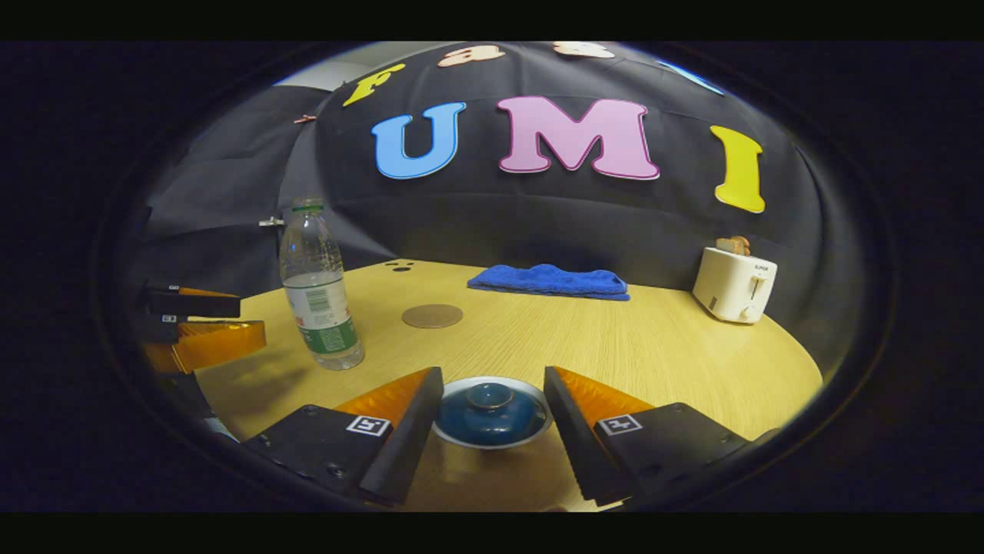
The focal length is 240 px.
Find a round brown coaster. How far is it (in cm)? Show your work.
Position in the image: (432, 315)
Edge pixels: (401, 316), (463, 316)
Size in the image = 463 − 401 = 62 px
Actual size ≈ 10.8 cm
Depth = focal length × actual size / size in the image = 240 × 10.8 / 62 = 41.8 cm
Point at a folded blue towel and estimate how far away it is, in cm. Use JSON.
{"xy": [550, 281], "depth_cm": 54.9}
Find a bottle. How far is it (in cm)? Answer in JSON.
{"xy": [318, 296], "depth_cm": 20.2}
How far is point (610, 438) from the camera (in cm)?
6.1
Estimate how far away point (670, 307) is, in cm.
42.4
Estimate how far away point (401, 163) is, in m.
0.63
